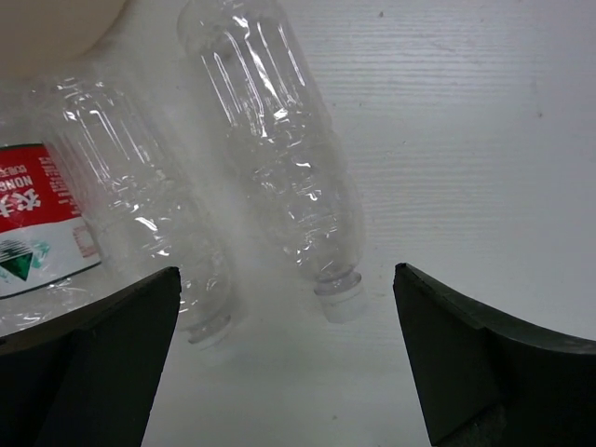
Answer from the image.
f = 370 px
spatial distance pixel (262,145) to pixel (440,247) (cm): 14.5
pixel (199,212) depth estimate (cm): 27.2
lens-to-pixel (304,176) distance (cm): 26.1
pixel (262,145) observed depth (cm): 25.9
